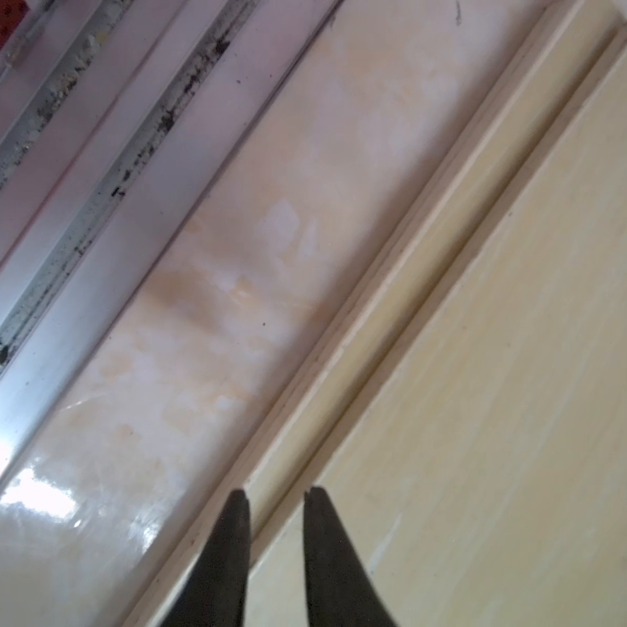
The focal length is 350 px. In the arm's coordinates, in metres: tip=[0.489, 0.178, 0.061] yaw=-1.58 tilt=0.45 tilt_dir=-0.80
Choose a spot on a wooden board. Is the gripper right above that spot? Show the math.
Wooden board: pixel (563, 46)
Where the gripper would land: (237, 433)
Gap right in the picture ~ 0.139 m
Gap up in the picture ~ 0.143 m
Picture right, in the arm's axes = (cos(yaw), sin(yaw)) = (cos(-1.58), sin(-1.58)) = (-0.009, -1.000)
Picture up, in the arm's axes = (-sin(yaw), cos(yaw)) = (1.000, -0.009)
Move = gap right * picture right + gap up * picture up = 0.139 * (-0.009, -1.000) + 0.143 * (1.000, -0.009) = (0.142, -0.140) m
Goal = tip + move = (0.489, 0.178) + (0.142, -0.140) = (0.631, 0.038) m
Length of the move = sqrt(0.142**2 + (-0.140)**2) = 0.199 m
Lined up (within 0.02 m)? 0.199 >= 0.02, so no
